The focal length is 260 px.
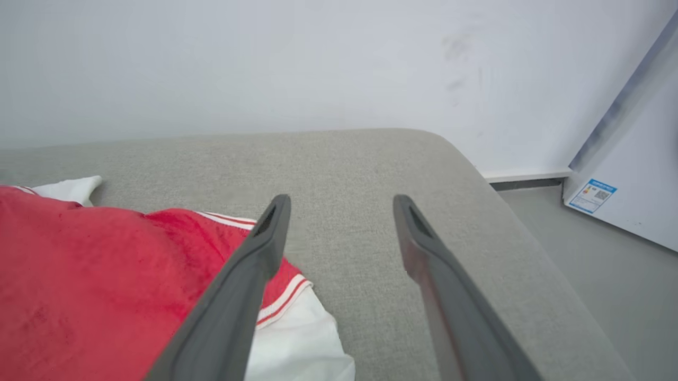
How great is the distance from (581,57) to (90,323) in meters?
0.974

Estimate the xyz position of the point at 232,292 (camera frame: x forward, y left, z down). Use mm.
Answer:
(67, 28, 27)

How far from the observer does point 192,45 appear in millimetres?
478

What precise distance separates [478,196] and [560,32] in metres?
0.513

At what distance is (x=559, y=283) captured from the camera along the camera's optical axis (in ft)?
0.821

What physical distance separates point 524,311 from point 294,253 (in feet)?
0.720

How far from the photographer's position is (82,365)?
17.3 cm

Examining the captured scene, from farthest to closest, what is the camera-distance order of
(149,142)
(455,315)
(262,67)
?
(262,67) → (149,142) → (455,315)

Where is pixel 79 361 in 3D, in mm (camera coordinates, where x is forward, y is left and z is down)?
(175, 189, 127)

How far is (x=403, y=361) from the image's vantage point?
7.75 inches

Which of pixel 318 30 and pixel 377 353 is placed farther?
pixel 318 30

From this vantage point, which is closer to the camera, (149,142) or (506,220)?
(506,220)

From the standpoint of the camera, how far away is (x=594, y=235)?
728 mm

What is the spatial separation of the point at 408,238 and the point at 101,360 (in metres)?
0.240

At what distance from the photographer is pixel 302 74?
0.541 m

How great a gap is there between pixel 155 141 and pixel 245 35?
0.252 m

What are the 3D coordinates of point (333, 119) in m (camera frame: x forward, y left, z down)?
(0.617, 0.010, -0.164)

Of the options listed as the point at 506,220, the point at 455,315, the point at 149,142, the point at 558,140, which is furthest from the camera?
the point at 558,140

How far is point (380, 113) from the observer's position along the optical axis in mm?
624

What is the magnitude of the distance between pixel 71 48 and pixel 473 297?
28.22 inches

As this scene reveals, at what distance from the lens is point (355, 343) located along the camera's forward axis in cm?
20.3

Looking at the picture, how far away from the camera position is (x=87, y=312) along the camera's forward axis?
0.195 meters

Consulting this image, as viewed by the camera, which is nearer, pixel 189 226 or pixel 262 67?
pixel 189 226
